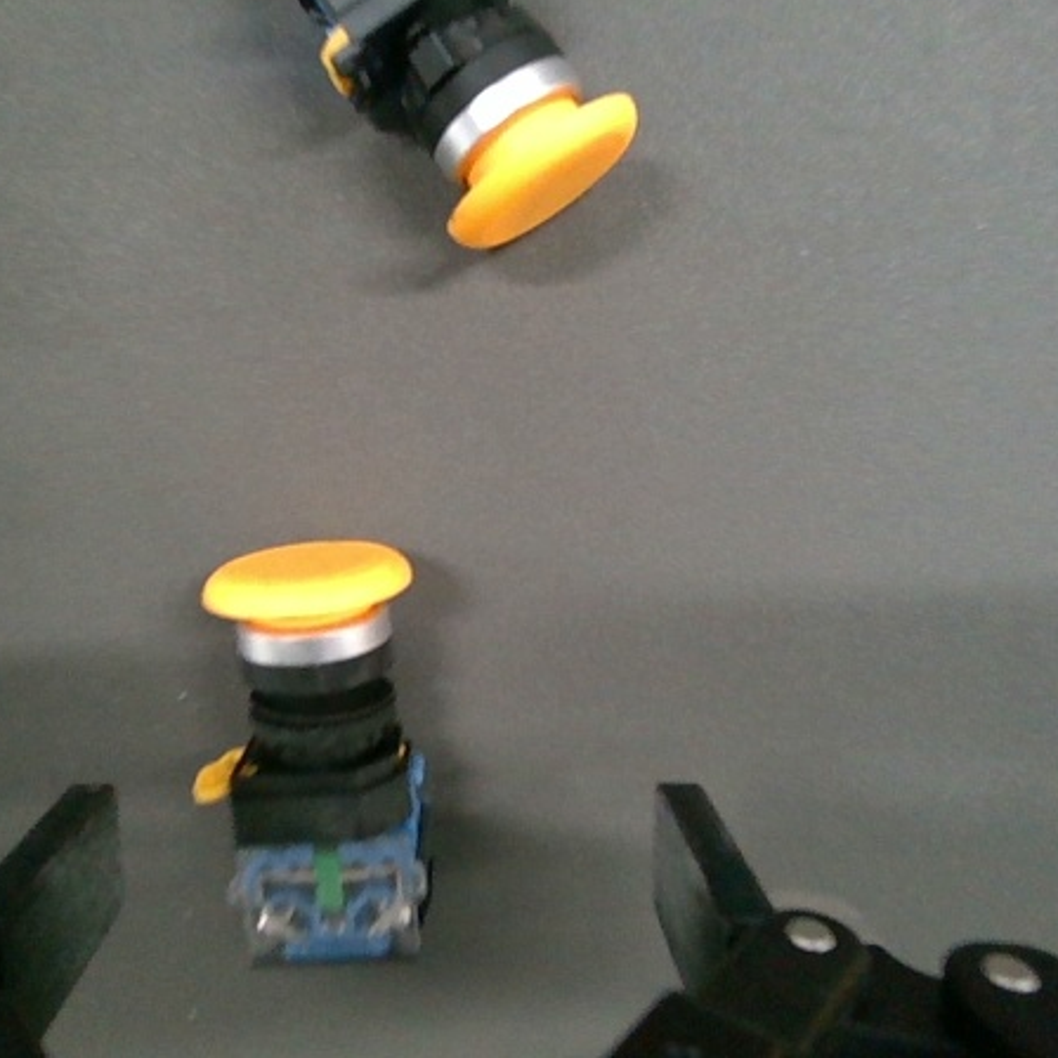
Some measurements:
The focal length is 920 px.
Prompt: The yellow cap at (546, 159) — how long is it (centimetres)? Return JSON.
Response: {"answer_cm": 3.7}

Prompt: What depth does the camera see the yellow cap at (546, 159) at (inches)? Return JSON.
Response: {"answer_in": 6.0}

